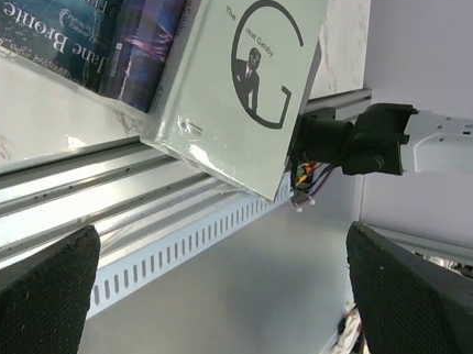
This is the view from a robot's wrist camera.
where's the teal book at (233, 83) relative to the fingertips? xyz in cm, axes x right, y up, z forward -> (0.9, 9.4, 18.9)
